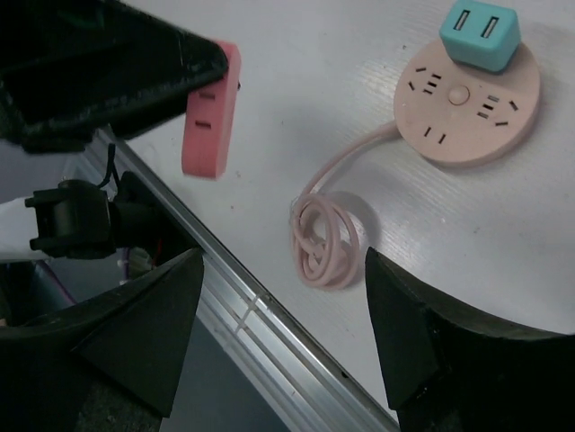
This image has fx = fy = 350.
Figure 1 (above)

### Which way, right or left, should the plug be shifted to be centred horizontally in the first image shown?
Left

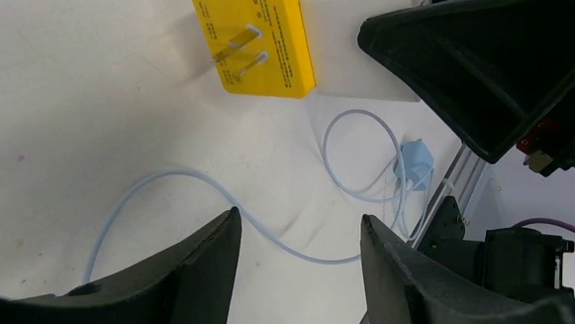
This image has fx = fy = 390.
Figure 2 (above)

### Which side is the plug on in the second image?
Right

